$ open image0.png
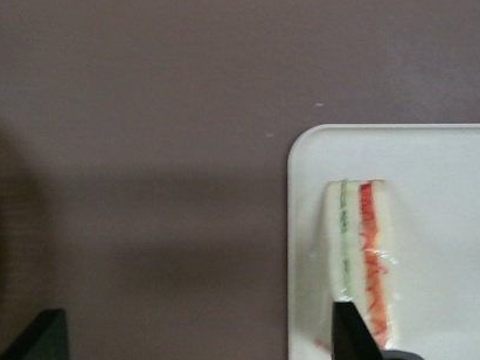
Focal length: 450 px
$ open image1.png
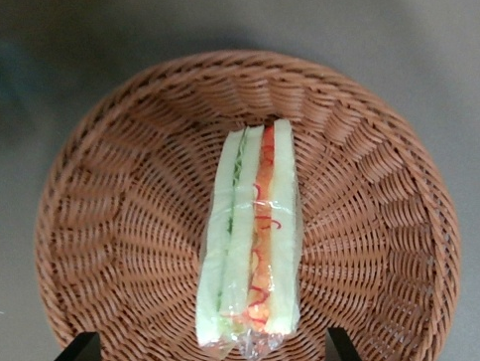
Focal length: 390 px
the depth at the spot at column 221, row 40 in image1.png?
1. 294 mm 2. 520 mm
1
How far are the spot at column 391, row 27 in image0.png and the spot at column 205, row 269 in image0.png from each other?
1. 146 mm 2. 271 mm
2
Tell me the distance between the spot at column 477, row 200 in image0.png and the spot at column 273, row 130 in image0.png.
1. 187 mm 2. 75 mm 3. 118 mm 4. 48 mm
1
